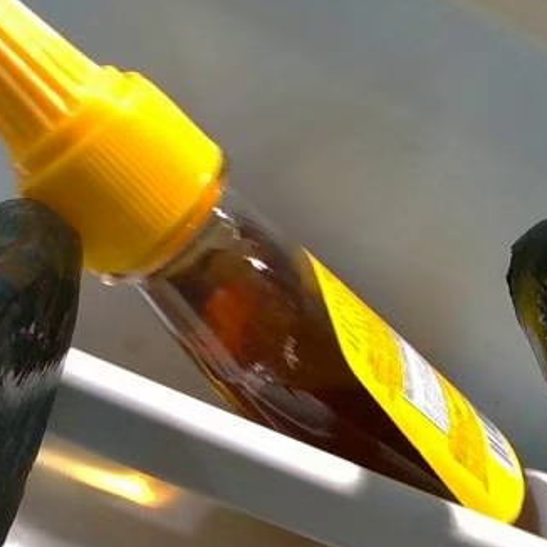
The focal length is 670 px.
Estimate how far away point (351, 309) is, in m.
0.117
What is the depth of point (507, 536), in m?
0.102
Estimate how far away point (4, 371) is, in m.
0.068
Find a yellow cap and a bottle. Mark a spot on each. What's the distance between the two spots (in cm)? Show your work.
Yellow cap: at (103, 146), depth ≈ 9.0 cm
Bottle: at (304, 359), depth ≈ 10.8 cm
Gap in the image plane ≈ 4.3 cm
Depth gap = 10.8 - 9.0 = 1.8 cm
Distance = √(gap in the image plane² + depth gap²) = √(4.3² + 1.8²) = 4.7 cm
